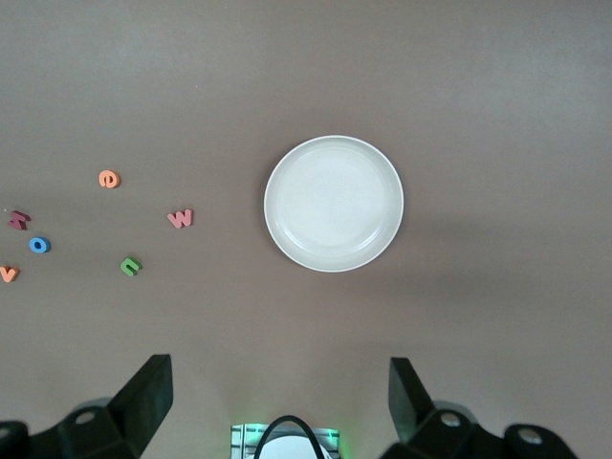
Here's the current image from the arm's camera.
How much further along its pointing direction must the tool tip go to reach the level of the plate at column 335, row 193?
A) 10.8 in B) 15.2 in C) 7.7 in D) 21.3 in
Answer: B
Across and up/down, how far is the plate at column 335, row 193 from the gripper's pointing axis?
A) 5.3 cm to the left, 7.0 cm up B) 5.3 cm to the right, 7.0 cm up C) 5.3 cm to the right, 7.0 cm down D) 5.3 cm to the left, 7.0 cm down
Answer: B
